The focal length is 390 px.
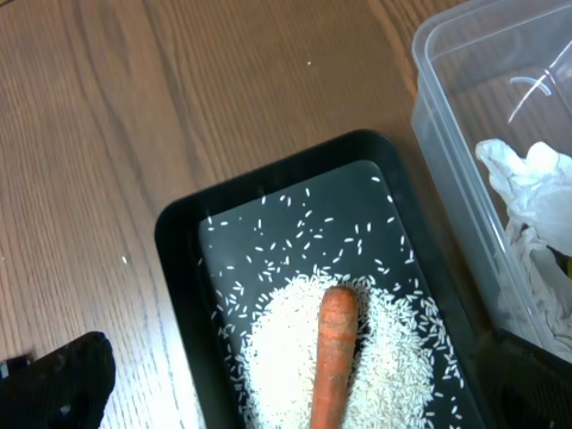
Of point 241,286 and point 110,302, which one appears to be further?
point 110,302

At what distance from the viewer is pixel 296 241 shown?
0.307 m

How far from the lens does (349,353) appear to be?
268 millimetres

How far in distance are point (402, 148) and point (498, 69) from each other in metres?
0.091

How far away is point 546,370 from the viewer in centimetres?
6.8

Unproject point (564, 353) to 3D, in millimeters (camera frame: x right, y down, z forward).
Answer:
(166, 83, 226)

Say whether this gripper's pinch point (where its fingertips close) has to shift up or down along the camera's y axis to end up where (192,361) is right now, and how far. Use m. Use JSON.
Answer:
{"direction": "down", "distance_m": 0.068}

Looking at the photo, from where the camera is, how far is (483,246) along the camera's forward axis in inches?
8.84

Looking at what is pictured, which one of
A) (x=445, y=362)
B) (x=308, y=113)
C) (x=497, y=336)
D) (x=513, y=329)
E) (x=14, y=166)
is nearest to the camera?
(x=497, y=336)

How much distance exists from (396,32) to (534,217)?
185 millimetres

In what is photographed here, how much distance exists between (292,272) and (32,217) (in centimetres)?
24.9

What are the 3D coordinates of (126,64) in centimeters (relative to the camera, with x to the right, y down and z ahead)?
(-15.0, -14.1, 36.5)

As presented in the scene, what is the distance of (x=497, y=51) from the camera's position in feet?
0.863

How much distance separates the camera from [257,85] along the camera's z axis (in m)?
0.338

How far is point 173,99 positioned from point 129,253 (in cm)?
14.2

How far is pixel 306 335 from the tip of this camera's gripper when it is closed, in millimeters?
208

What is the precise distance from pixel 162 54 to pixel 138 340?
0.256m

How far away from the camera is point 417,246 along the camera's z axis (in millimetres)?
287

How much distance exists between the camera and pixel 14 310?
346mm

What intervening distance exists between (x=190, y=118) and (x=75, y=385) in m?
0.292

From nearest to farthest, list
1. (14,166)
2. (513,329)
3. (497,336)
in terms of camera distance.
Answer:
(497,336) < (513,329) < (14,166)

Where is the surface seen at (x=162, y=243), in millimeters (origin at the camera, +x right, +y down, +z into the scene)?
(-91, 22, 287)

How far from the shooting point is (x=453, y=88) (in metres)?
0.297

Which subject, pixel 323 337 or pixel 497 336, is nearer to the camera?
pixel 497 336

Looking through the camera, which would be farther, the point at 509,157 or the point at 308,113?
the point at 308,113

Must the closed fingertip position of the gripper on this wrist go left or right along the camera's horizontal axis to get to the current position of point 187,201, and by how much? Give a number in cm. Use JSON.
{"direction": "left", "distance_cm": 7.5}

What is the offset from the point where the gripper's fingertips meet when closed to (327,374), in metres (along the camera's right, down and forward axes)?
(0.028, 0.078, 0.173)
